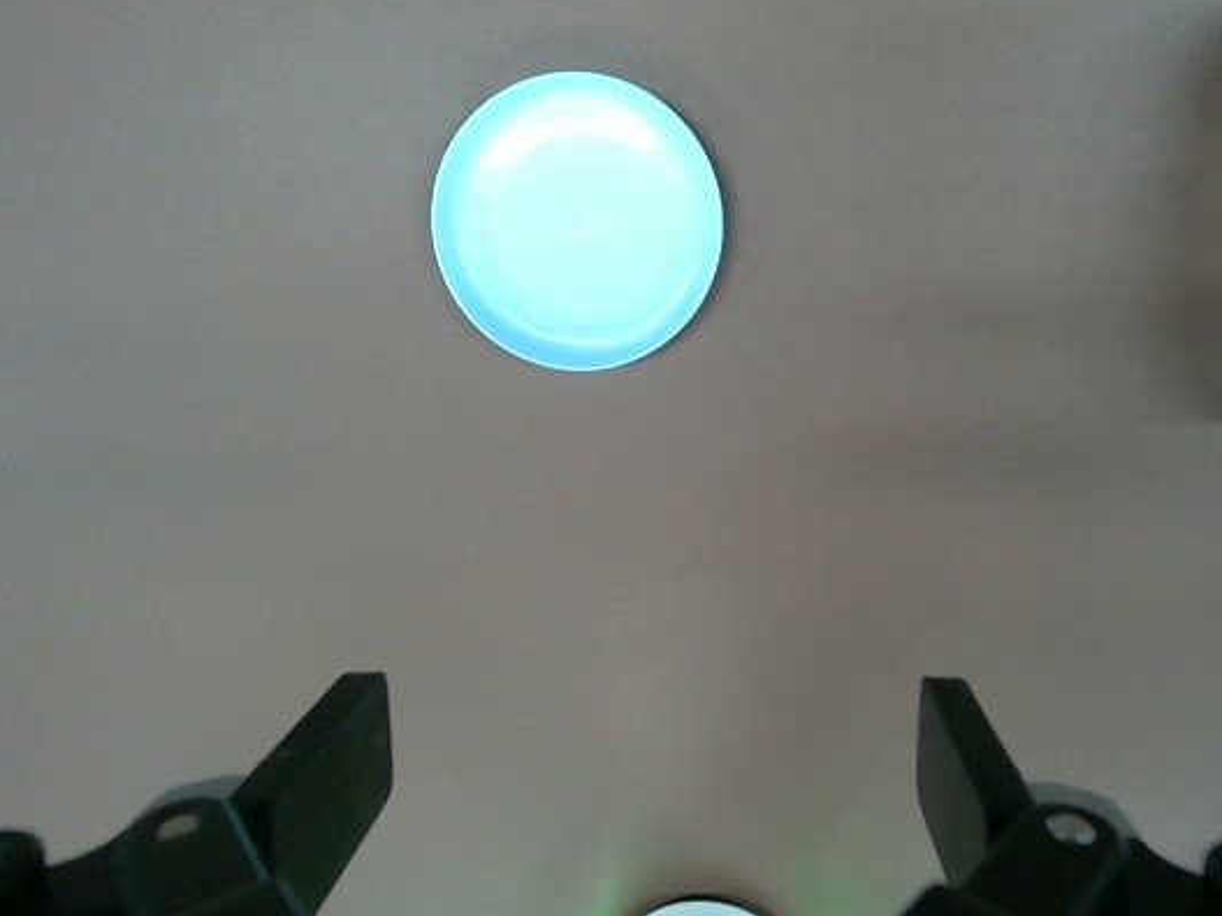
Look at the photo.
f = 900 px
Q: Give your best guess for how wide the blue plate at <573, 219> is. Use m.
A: 0.19 meters
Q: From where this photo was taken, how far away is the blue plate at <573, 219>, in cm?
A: 58 centimeters
